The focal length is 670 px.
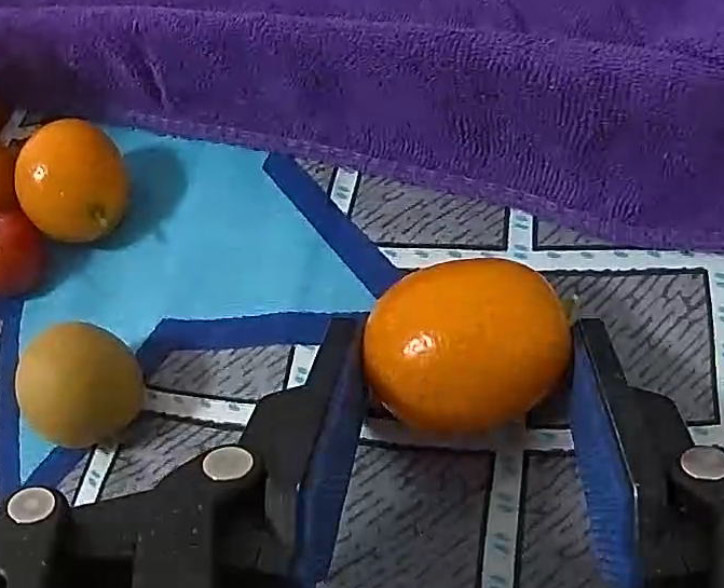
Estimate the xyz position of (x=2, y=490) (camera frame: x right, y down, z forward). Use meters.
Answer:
(-0.084, 0.049, 0.134)

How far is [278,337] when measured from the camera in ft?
0.466

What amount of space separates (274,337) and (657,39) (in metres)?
0.120

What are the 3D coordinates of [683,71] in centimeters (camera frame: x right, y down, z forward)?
(5.9, -4.0, 10.6)

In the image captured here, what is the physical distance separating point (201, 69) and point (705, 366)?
13.3 centimetres

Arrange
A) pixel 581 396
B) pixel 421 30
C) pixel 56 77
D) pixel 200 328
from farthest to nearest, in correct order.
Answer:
1. pixel 56 77
2. pixel 200 328
3. pixel 421 30
4. pixel 581 396

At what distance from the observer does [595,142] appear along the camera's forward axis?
4.81 inches

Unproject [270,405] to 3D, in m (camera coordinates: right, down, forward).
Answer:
(-0.014, 0.017, 0.098)

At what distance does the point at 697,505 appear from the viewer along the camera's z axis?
7.1cm

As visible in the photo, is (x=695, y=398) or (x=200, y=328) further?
(x=200, y=328)

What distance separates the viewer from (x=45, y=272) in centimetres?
16.7

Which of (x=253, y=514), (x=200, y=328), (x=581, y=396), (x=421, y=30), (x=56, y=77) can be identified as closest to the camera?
(x=253, y=514)

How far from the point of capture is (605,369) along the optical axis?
0.322ft

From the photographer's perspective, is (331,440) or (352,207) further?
(352,207)

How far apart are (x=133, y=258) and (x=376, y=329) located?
0.079m

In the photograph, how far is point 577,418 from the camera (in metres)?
0.105

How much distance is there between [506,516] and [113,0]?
0.221 m

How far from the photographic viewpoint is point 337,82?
0.141 meters

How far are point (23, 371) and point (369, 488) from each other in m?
0.075

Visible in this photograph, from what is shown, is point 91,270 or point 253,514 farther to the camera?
point 91,270

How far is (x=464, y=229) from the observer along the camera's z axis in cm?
14.4

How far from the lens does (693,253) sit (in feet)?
0.417

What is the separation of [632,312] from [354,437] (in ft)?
0.200
